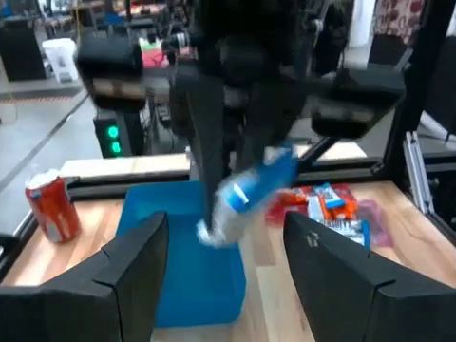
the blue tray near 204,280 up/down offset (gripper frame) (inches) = down by 10.1
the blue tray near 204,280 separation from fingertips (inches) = 15.2
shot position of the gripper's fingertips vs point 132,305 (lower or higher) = higher
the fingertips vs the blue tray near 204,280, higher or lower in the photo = higher
